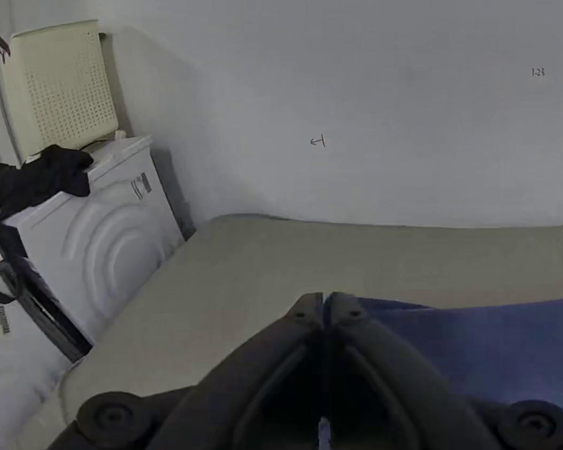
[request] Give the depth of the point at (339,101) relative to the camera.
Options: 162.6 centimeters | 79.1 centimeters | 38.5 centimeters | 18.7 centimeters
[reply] 79.1 centimeters
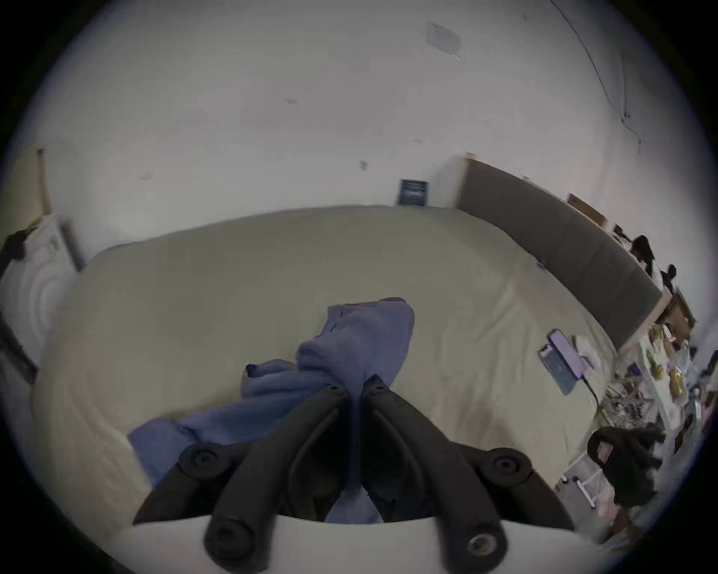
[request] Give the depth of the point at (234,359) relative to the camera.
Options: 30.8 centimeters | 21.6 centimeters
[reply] 30.8 centimeters
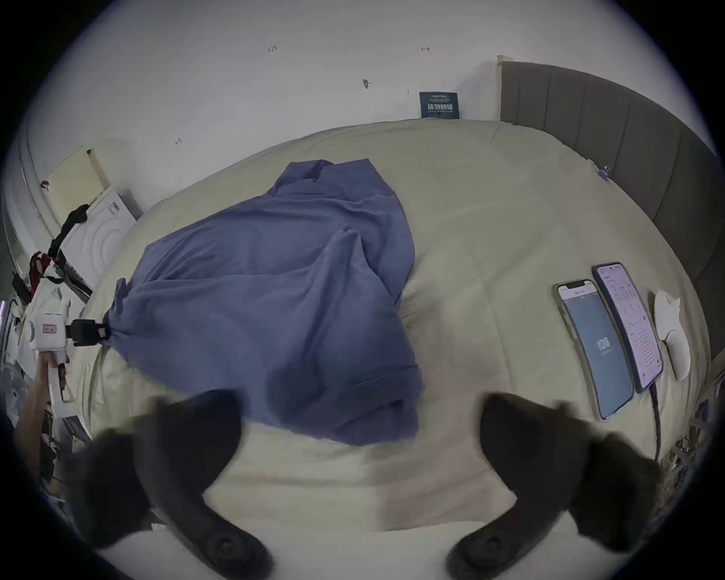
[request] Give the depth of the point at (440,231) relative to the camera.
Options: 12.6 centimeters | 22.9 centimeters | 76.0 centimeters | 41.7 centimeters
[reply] 22.9 centimeters
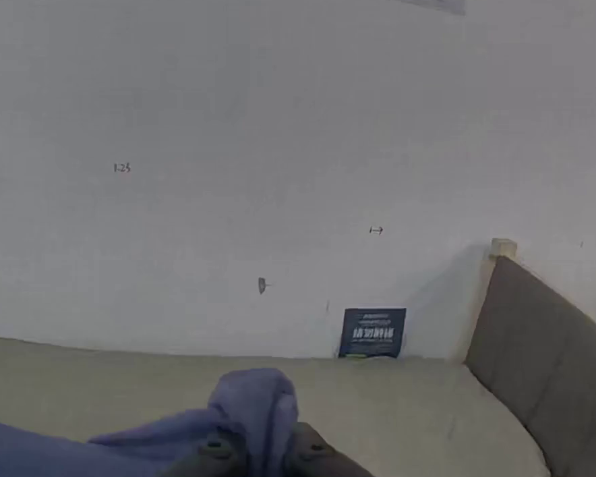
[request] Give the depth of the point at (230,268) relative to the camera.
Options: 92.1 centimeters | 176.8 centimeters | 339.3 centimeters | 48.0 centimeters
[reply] 92.1 centimeters
